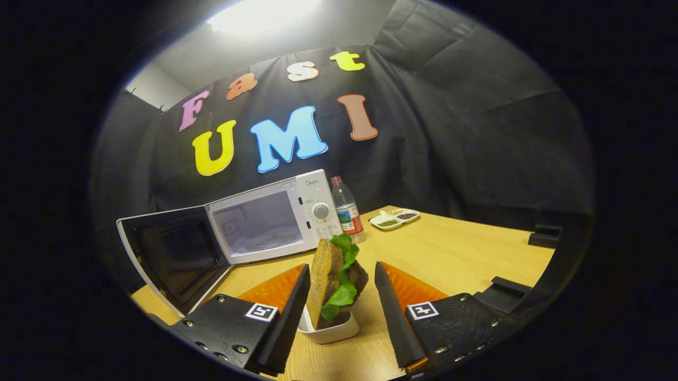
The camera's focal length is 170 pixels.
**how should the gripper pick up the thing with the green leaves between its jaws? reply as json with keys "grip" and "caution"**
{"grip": "close the jaws gently on both sides", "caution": "don't squeeze hard or it may get crushed or fall apart"}

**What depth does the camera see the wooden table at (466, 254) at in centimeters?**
24.3

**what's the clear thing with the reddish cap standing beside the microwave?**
a plastic bottle

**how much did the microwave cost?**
can't tell from the photo

